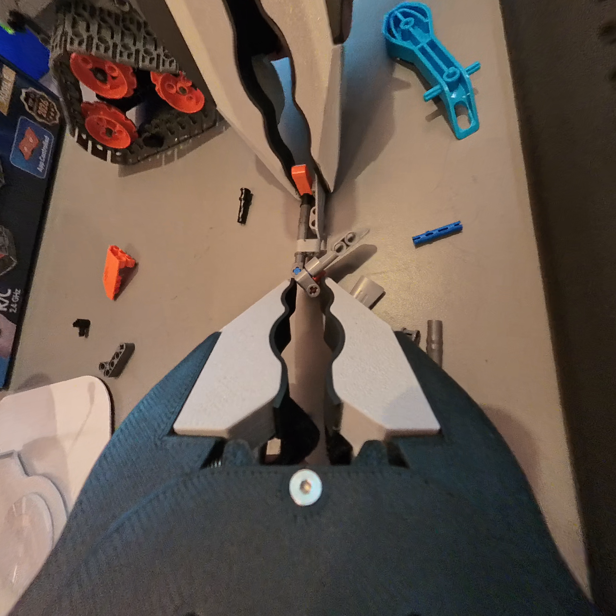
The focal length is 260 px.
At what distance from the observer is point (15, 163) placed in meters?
0.254

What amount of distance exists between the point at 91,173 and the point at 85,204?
0.033m

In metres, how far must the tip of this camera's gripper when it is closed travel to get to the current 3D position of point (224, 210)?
0.094

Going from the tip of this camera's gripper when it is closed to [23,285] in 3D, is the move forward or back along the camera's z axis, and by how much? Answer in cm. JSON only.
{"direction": "forward", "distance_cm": 11.0}

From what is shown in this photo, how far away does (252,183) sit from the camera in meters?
0.187

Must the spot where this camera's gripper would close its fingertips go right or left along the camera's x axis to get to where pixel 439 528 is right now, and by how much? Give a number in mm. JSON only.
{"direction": "right", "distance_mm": 22}

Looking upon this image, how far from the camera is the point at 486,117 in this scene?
13.8cm

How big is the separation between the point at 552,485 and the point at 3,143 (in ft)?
1.558

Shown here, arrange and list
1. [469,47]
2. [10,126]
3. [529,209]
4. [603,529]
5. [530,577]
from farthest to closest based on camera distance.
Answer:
[10,126], [469,47], [529,209], [603,529], [530,577]

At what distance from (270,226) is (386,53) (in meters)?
0.132

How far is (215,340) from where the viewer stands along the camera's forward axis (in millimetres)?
90

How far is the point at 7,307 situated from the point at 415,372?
14.53 inches

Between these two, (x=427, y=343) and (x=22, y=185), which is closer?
(x=427, y=343)

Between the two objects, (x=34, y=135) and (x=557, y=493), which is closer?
(x=557, y=493)

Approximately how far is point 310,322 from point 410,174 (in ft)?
0.339

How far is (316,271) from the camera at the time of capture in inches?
5.39

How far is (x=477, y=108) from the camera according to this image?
0.461 feet

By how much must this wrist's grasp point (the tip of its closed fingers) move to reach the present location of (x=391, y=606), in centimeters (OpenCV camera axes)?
(1.2, 5.8, -11.5)

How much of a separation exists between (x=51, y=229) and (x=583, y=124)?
0.416 m

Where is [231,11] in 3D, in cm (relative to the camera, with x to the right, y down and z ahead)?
(-3.2, -12.5, 10.8)

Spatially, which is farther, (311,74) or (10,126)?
(10,126)

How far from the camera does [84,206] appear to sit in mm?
256

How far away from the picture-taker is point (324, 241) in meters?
0.160

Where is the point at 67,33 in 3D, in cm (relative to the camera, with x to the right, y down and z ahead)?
(-14.3, -16.4, 15.4)

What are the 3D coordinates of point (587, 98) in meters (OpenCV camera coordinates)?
(0.116, -0.087, 0.108)

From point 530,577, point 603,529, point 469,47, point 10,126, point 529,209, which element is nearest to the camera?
point 530,577

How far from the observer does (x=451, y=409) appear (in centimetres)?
6.7
